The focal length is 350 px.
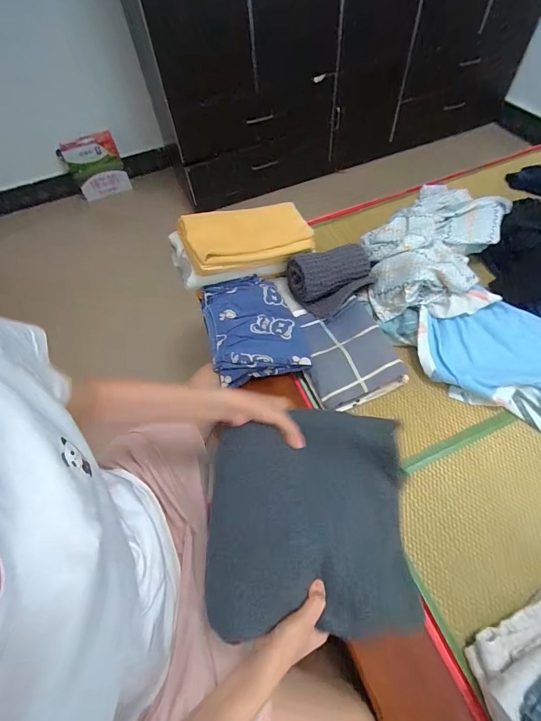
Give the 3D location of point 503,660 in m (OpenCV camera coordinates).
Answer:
(0.324, 0.418, 0.482)

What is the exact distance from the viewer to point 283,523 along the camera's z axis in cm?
46.1

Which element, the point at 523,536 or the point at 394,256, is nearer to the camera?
the point at 523,536

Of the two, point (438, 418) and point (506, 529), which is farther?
point (438, 418)

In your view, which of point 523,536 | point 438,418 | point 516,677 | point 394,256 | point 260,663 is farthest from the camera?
point 394,256

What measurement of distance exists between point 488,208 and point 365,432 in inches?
30.83

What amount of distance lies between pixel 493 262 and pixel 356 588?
0.872 meters

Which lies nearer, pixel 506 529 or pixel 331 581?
pixel 331 581

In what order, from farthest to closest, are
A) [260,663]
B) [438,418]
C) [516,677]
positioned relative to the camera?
1. [438,418]
2. [516,677]
3. [260,663]

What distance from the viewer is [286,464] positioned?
0.485m

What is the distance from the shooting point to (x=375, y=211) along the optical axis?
1.095 m

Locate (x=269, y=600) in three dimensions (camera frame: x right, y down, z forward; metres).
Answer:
(-0.001, 0.291, 0.418)

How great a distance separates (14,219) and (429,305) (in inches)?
88.96

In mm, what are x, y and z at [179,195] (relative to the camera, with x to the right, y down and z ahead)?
(-490, -889, 1860)

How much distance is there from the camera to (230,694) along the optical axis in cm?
36.3

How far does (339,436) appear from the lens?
48.0 cm

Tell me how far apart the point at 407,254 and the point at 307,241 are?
24.1 centimetres

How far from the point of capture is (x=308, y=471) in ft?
1.572

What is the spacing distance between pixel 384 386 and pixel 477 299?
314 millimetres

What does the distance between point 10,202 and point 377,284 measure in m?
2.091

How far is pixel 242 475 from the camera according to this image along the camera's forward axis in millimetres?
494

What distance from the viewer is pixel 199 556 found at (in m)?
0.562

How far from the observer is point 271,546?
451 millimetres
